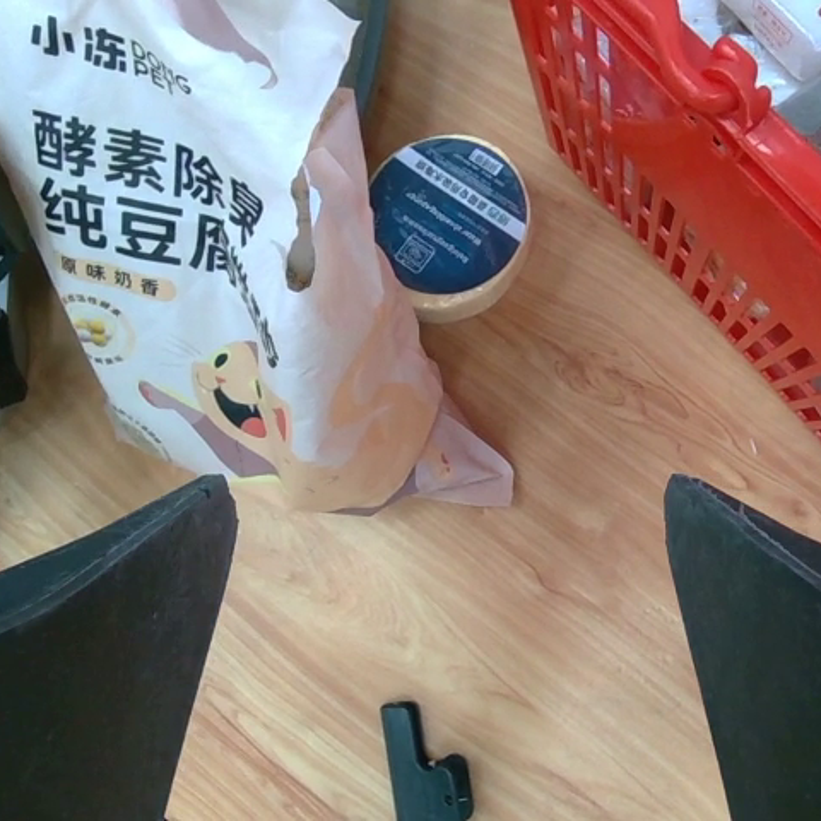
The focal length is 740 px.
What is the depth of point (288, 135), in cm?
24.8
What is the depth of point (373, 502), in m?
0.38
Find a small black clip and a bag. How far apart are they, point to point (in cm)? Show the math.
Small black clip: at (428, 782), depth ≈ 40.8 cm
Bag: at (151, 101), depth ≈ 27.3 cm
Gap in the image plane ≈ 33.9 cm
Depth gap = 40.8 - 27.3 = 13.5 cm
Distance = √(gap in the image plane² + depth gap²) = √(33.9² + 13.5²) = 36.5 cm
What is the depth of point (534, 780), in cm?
41.4
